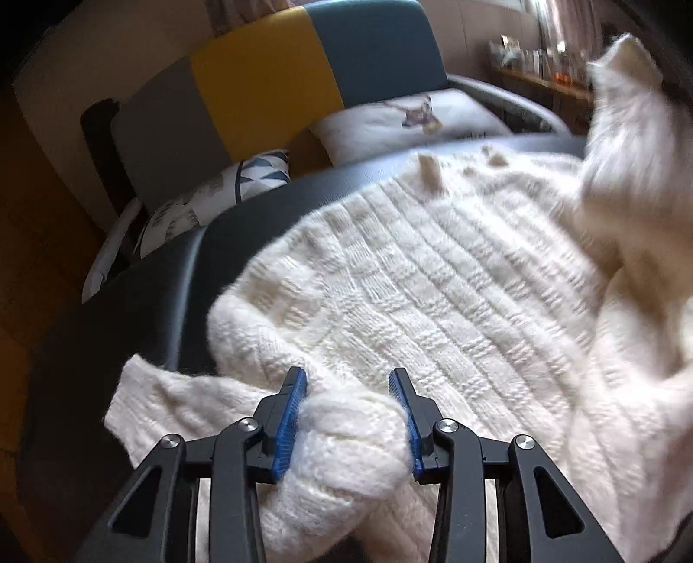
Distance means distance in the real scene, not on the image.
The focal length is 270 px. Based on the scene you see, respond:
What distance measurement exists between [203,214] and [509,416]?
64.2 centimetres

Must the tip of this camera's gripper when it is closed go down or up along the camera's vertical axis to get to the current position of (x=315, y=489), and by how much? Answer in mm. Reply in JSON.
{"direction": "down", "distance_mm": 23}

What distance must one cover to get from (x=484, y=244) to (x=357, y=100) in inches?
28.52

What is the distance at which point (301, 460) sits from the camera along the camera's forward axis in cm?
7.5

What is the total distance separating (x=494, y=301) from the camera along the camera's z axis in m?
0.140

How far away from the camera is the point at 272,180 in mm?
552

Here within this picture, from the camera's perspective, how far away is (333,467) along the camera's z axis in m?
0.071

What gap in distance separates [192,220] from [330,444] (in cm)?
62.0

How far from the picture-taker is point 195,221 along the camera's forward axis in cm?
52.6

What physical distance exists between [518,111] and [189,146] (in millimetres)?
931

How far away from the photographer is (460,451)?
63mm

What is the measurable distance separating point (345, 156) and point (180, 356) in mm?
536

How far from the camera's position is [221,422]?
129 mm

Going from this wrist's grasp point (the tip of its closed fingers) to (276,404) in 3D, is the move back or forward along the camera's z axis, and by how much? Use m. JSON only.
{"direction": "back", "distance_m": 0.041}

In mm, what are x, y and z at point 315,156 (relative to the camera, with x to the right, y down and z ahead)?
(-92, -447, 723)

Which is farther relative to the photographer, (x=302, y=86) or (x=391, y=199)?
(x=302, y=86)

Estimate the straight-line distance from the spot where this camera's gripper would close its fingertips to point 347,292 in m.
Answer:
0.055

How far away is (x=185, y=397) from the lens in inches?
5.70

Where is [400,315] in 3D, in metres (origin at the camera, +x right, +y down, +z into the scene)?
(0.031, 0.007, 0.149)

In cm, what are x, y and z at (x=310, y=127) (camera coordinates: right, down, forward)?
(-10.1, -51.2, 65.3)

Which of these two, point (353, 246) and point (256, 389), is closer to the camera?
point (256, 389)

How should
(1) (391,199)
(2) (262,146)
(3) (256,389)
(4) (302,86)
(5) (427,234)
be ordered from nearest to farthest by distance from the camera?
(3) (256,389) < (5) (427,234) < (1) (391,199) < (4) (302,86) < (2) (262,146)

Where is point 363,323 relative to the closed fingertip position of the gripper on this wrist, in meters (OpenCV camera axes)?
(0.011, -0.023, 0.022)

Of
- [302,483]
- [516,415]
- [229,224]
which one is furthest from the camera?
[229,224]

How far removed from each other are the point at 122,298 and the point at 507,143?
55.2cm

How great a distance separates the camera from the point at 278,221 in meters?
0.261

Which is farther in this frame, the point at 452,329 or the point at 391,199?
the point at 391,199
